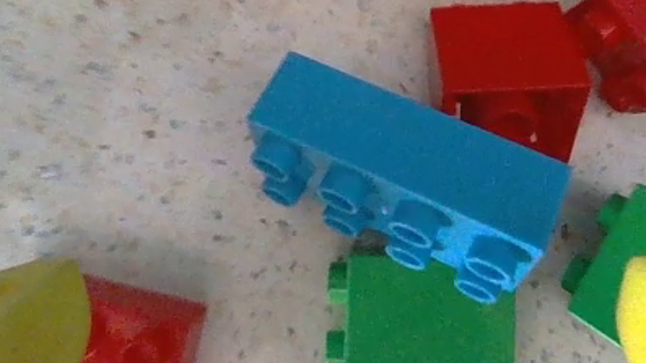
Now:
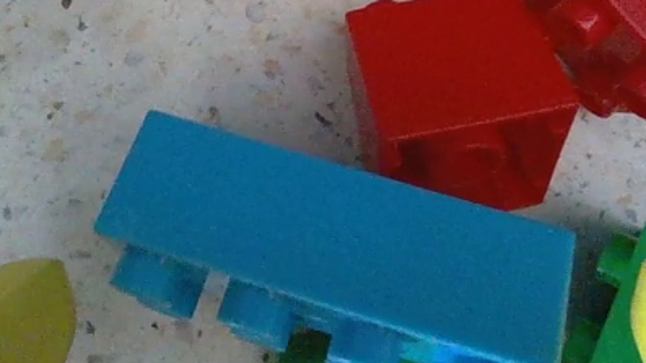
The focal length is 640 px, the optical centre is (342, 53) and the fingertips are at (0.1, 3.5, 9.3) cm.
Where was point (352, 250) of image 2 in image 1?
[414, 153]
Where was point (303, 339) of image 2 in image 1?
[371, 236]
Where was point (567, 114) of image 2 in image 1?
[581, 93]
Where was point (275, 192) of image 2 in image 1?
[366, 111]
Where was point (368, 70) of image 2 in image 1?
[439, 48]
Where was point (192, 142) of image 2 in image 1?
[316, 73]
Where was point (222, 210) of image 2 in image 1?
[331, 117]
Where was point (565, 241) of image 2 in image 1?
[565, 170]
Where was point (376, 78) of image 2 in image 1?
[446, 52]
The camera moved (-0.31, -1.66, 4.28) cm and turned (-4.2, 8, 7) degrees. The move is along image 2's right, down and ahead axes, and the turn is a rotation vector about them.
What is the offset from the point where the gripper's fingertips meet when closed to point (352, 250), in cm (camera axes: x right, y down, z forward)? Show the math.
Same point in image 1: (414, 153)
Lens distortion: small
Corrected for the turn = (414, 153) rotated by (4.2, -8, -7) degrees = (333, 101)
Parallax in y = 101 − 250 = -149 px
Pixels from centre = 101 − 53 = 48 px
Depth = (focal length × move down − pixels from centre × move ahead) / parallax = (640 × (-1.66) − 48 × 4.28) / (-149) = (-1062.4 − 205.44) / (-149) = -1267.84 / (-149) = 8.5 cm
Right of the camera = (x − centre x) × depth / focal length = (352 − 342) × 8.5 / 640 = 0.1 cm
Down from the camera = (y − centre y) × depth / focal length = (250 − 53) × 8.5 / 640 = 2.6 cm
From the fingertips = (right, down, depth) − fingertips = (0.1, 2.6, 8.5) − (0.1, 3.5, 9.3) = (0.0, -0.9, -0.8) cm
Between the fingers? maybe
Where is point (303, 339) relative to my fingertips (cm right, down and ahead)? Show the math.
Same point in image 1: (371, 236)
Lens distortion: small
Corrected for the turn = (371, 236) rotated by (4.2, -8, -7) degrees = (301, 187)
Parallax in y = 187 − 339 = -152 px
Pixels from centre = 187 − 53 = 134 px
Depth = (focal length × move down − pixels from centre × move ahead) / parallax = (640 × (-1.66) − 134 × 4.28) / (-152) = (-1062.4 − 573.52) / (-152) = -1635.92 / (-152) = 10.8 cm
Right of the camera = (x − centre x) × depth / focal length = (303 − 342) × 10.8 / 640 = -0.7 cm
Down from the camera = (y − centre y) × depth / focal length = (339 − 53) × 10.8 / 640 = 4.8 cm
From the fingertips = (right, down, depth) − fingertips = (-0.7, 4.8, 10.8) − (0.1, 3.5, 9.3) = (-0.8, 1.3, 1.5) cm
Between the fingers? no
